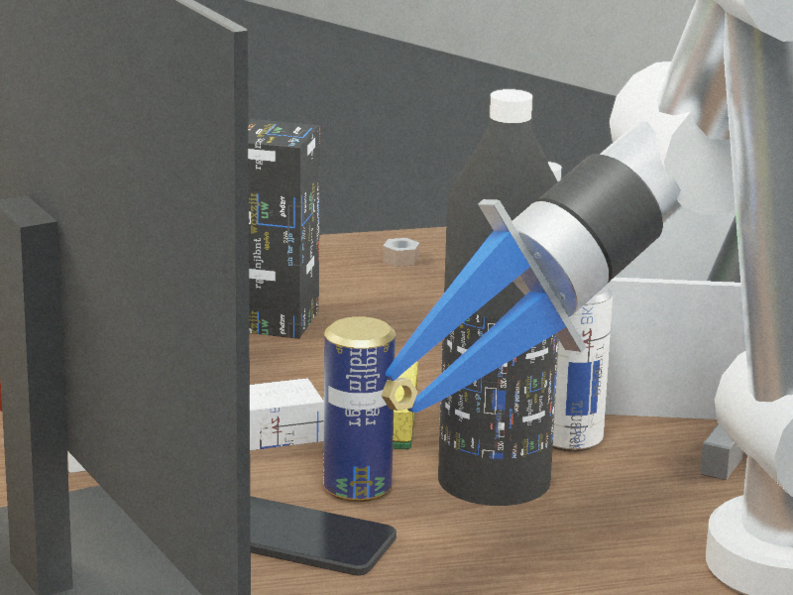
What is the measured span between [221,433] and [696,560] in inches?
19.13

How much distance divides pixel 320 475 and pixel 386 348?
0.140 meters

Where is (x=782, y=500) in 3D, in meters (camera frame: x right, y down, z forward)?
(0.269, 0.141, 1.451)

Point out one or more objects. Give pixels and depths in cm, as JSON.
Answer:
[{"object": "box", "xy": [283, 226], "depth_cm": 183.1}, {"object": "block", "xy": [720, 455], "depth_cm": 162.6}]

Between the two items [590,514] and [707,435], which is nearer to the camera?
[590,514]

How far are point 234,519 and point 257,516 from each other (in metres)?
0.379

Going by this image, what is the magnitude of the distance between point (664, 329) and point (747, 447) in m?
0.267

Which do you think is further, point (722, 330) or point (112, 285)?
point (722, 330)

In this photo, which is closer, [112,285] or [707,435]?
[112,285]

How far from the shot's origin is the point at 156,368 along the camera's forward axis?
48.52 inches

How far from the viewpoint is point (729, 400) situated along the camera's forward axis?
1.470 metres

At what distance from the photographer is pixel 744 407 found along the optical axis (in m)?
1.450

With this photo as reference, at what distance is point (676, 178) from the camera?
4.635ft

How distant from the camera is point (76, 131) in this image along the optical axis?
1.280 m

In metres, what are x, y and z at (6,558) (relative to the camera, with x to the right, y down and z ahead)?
(-0.276, 0.185, 1.474)

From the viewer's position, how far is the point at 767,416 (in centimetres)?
142.2

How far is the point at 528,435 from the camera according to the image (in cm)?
156.9

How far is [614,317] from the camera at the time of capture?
1705 millimetres
